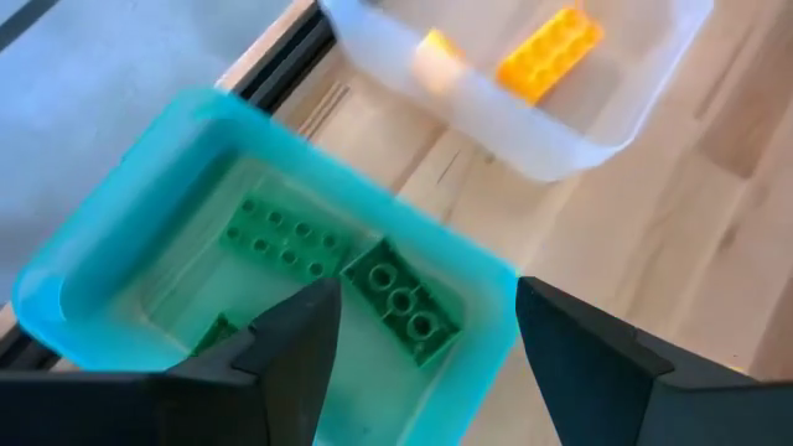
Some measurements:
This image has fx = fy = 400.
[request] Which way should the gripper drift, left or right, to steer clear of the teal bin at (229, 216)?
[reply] Right
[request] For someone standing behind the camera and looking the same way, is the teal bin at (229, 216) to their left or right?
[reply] Left
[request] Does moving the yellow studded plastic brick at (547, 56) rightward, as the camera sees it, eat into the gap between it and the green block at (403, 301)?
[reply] No
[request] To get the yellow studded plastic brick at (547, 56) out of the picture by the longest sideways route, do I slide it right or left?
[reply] Left
